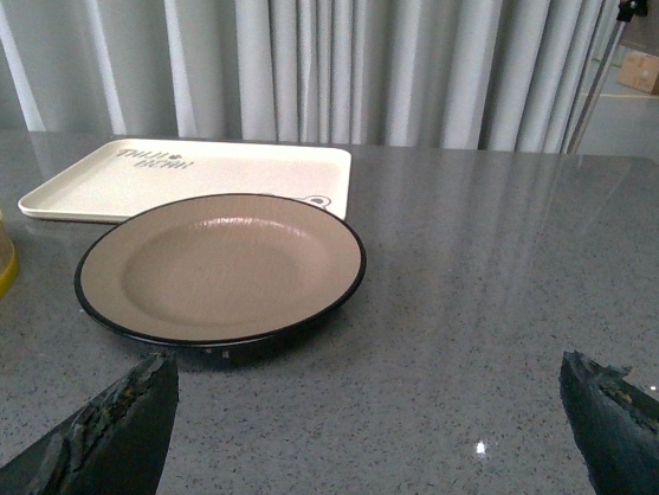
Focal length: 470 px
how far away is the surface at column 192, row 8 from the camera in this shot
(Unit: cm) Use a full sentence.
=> Seen from the camera, the surface at column 192, row 8 lies at a depth of 70.9 cm.
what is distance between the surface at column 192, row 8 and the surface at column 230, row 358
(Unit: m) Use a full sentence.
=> A straight line from the surface at column 192, row 8 to the surface at column 230, row 358 would be 0.590 m long.
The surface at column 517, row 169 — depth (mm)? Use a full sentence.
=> The camera sees the surface at column 517, row 169 at a depth of 710 mm.
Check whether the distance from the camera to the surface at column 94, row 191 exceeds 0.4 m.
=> yep
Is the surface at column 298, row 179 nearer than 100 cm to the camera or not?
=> yep
